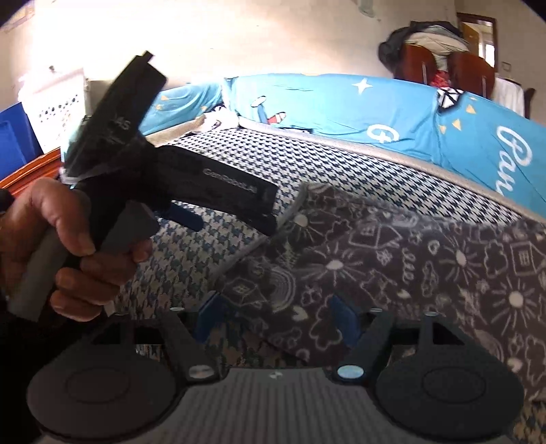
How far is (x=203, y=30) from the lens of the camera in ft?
2.76

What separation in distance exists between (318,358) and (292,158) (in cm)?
41.3

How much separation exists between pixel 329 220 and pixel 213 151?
410 mm

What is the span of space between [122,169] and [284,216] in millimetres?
180

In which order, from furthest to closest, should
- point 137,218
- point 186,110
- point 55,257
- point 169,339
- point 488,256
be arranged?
point 186,110 > point 488,256 > point 137,218 > point 55,257 > point 169,339

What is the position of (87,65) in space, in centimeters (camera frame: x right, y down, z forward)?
(-78.9, -73.7, 66.6)

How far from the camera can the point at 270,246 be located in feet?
0.81

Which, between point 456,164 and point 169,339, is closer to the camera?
point 169,339

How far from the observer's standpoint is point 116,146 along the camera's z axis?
11.2cm

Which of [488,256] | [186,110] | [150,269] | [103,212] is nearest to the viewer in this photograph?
[103,212]

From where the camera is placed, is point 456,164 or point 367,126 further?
point 367,126

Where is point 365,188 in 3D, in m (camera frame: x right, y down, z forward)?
(0.142, -0.079, 0.373)

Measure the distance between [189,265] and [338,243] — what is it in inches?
6.32

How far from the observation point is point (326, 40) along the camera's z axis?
3.716ft

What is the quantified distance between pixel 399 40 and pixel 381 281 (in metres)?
1.79

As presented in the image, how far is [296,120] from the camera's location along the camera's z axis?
636mm

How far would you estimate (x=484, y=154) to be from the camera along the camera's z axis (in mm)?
328

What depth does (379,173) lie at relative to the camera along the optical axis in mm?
410

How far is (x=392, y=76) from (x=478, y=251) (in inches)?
74.04

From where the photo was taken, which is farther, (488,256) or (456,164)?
(456,164)

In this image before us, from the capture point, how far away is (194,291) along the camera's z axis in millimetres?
241

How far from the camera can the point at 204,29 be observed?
84.0 cm

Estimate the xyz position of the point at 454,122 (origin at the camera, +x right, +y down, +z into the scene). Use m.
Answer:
(0.340, -0.220, 0.356)
